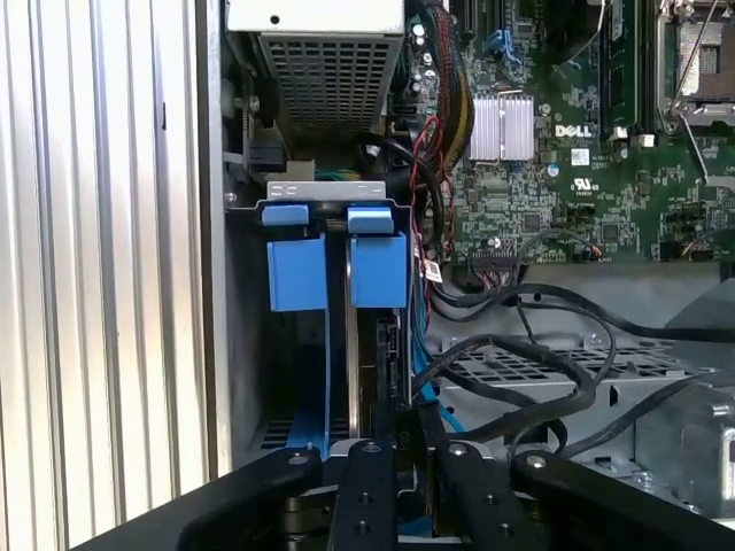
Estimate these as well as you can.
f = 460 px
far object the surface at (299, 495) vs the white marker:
Not in view.
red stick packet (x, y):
Not in frame.
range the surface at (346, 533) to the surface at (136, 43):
0.35 metres.
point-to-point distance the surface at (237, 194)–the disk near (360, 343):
0.07 metres.
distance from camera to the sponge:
No sponge visible.
